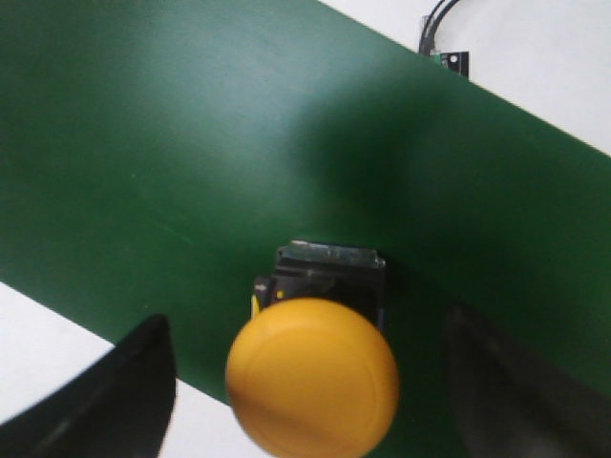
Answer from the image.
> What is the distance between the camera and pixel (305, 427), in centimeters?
Its depth is about 10.4 cm.
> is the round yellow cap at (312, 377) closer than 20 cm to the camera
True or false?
true
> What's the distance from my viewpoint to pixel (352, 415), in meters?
About 0.102 m from the camera.
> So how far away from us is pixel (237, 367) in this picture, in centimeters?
Pixel (237, 367) sits about 10.7 cm away.
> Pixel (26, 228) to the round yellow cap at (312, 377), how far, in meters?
It comes to 0.141 m.
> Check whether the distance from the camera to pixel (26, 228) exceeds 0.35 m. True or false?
false
